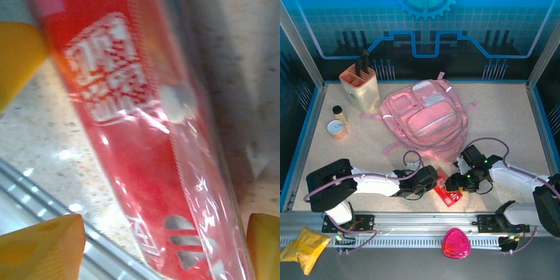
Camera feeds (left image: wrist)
1. Using the camera on my hand, how far up or down is the red packet @ (x=147, y=167) from where I point?
1.5 cm up
2. how much further does the gripper need to advance to be level with the red packet @ (x=147, y=167)
1.6 cm
3. Could you work out how far sideways the hand needs to shift to line up with the red packet @ (x=147, y=167)?
0.7 cm left
